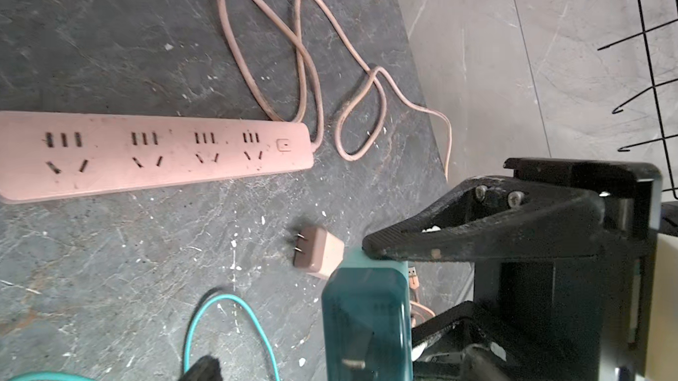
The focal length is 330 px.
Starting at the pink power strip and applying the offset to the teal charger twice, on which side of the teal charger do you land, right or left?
Right.
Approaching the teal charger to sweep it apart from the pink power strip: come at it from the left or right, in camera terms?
Left.
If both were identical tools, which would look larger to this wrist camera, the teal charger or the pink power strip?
The teal charger.
